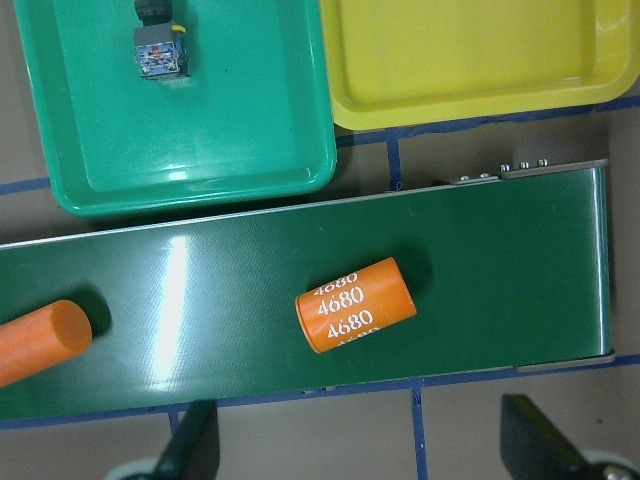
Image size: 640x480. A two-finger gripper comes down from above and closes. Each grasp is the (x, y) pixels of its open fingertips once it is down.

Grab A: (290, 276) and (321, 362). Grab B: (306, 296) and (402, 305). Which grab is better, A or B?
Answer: A

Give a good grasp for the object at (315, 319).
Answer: [[336, 262], [371, 339]]

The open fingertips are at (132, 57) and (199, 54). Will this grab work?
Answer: Yes

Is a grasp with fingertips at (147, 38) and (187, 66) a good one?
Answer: No

